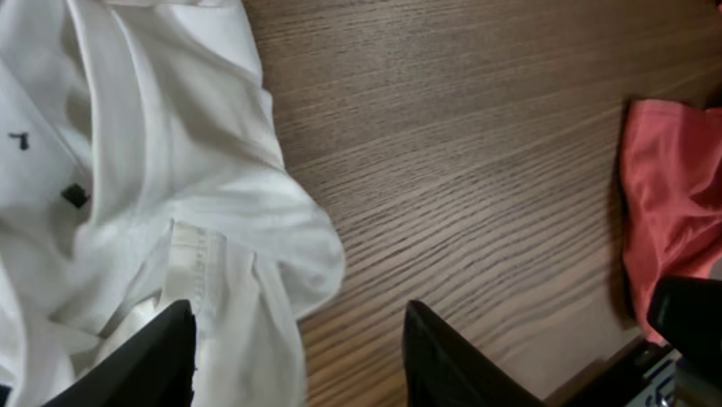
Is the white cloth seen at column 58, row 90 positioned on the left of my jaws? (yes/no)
Yes.

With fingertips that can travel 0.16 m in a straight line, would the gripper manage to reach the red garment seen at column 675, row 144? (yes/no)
No.

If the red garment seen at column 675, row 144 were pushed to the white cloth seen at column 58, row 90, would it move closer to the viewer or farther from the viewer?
closer

